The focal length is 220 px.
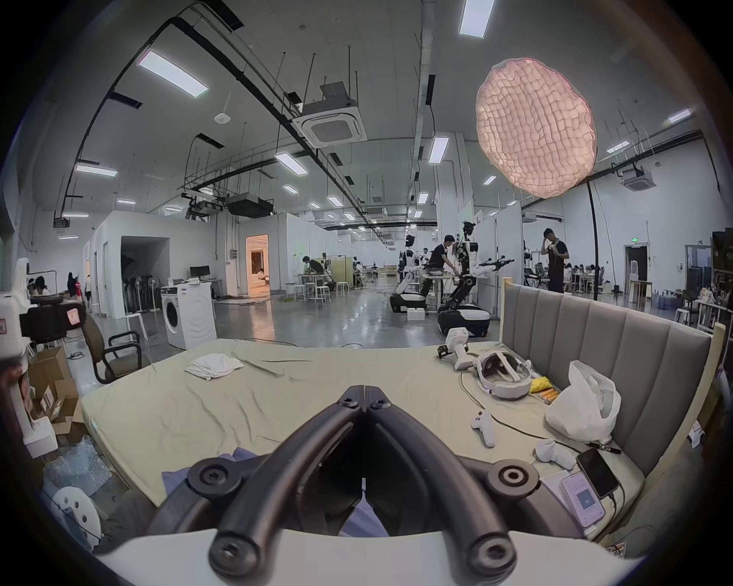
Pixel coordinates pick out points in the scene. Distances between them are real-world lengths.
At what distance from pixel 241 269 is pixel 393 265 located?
5.837 m

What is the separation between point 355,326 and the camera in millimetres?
3492

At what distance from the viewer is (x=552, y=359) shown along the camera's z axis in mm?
619

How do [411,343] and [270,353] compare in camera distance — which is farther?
[411,343]

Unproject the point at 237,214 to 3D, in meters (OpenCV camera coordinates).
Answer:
(-4.639, -2.816, 6.582)

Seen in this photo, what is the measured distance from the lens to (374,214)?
831.9cm

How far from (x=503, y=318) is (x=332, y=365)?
985 millimetres

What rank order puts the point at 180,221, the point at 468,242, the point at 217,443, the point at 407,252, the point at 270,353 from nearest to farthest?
the point at 217,443 → the point at 270,353 → the point at 468,242 → the point at 407,252 → the point at 180,221

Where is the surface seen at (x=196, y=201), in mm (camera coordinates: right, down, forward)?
(-5888, -3172, 5534)

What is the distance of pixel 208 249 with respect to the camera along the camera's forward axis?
21.691 feet

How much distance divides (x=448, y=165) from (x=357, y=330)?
567.6cm

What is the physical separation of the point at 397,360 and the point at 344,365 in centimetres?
26.7

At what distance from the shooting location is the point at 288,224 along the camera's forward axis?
7.202m

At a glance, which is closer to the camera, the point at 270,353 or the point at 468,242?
the point at 270,353

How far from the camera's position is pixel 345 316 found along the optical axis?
14.036 feet

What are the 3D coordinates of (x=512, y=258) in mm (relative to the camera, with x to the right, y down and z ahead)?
(2006, -479, 2523)

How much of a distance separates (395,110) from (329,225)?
4947 millimetres

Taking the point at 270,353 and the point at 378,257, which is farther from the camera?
the point at 378,257

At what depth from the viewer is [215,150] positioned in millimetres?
4901

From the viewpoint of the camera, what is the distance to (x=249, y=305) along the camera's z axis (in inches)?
226.61

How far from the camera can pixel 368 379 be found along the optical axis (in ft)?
2.814

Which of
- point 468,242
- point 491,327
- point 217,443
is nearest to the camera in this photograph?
point 217,443

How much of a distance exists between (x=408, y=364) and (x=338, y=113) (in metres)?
3.404
